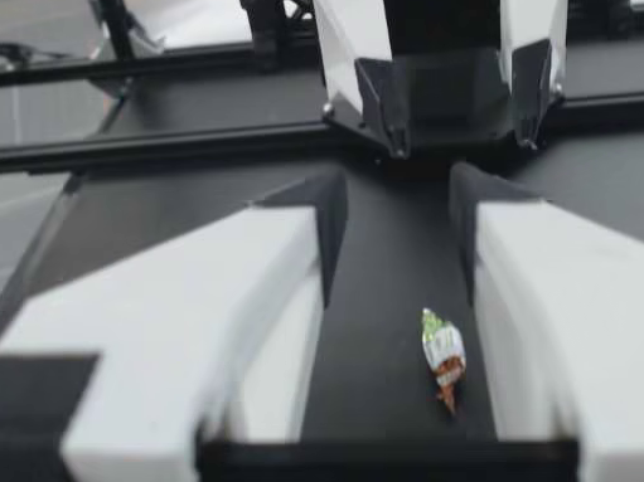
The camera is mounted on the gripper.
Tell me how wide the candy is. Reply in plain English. The candy is approximately 0.022 m in width.
